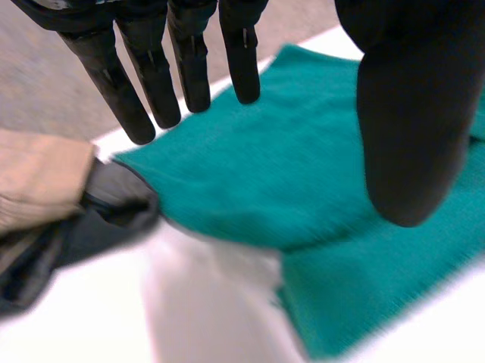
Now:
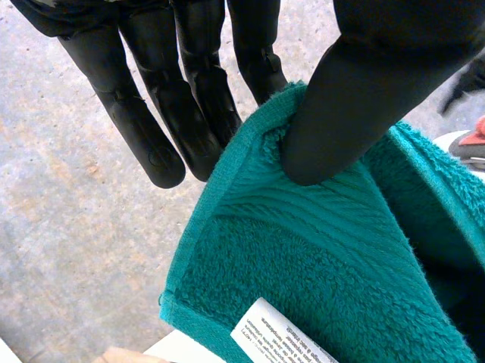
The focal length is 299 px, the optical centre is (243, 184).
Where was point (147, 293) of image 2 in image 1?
[26, 106]
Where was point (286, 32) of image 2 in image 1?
out of view
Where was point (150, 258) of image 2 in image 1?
[29, 61]
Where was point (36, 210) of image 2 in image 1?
out of view
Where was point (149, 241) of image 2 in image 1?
[27, 38]
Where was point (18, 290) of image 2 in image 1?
out of view
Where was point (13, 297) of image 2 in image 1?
out of view
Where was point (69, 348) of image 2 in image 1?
out of view
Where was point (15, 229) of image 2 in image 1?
out of view
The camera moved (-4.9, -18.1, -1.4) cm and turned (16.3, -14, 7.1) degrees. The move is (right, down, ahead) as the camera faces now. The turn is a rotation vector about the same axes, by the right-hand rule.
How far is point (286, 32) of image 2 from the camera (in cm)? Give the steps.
In image 1: out of view, so can't triangulate
Depth ≈ 75.1 cm
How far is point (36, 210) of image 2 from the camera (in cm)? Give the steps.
In image 1: out of view, so can't triangulate
Depth ≈ 60.1 cm
